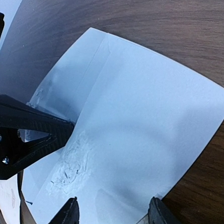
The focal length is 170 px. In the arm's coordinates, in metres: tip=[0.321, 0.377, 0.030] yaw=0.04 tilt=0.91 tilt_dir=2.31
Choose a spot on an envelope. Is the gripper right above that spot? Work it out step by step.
Envelope: at (149, 117)
Spot straight below the gripper: (127, 202)
Error right in the picture ≈ 0.018 m
Error up in the picture ≈ 0.055 m
Picture right, in the arm's axes = (cos(yaw), sin(yaw)) = (cos(0.04), sin(0.04)) = (0.999, 0.040)
Picture up, in the arm's axes = (-sin(yaw), cos(yaw)) = (-0.040, 0.999)
Move = error right × picture right + error up × picture up = 0.018 × (0.999, 0.040) + 0.055 × (-0.040, 0.999) = (0.016, 0.056) m
New position = tip + move = (0.321, 0.377) + (0.016, 0.056) = (0.337, 0.433) m
Length of the move = √(0.016² + 0.056²) = 0.058 m
Lined up (within 0.02 m)? 0.058 ≥ 0.02, so no
